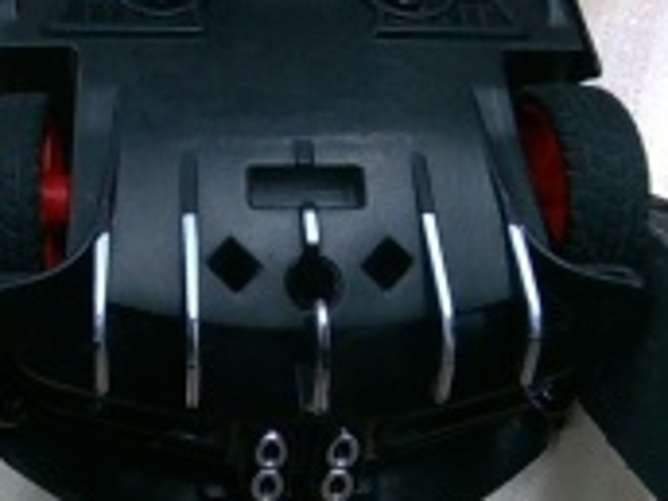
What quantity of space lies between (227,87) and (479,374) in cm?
3.4

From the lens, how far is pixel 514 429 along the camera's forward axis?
87mm

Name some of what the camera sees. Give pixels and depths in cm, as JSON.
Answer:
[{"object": "black plastic toy car", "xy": [293, 192], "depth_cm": 7.3}]

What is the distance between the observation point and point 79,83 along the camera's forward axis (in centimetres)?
7.4

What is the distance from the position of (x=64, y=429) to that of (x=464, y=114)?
0.157 feet

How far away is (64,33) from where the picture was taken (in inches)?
3.03

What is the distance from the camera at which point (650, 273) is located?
0.081 metres

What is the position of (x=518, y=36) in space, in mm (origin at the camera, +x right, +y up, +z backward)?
(18, 21, -85)

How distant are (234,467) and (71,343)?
19 millimetres

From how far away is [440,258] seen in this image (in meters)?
0.072

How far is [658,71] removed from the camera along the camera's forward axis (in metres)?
0.127

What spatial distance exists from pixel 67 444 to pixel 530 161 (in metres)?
0.052

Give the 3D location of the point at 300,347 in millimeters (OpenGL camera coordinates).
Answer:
(-3, -8, -70)

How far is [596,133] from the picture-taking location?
8.0cm

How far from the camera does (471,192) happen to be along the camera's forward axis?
0.076 m
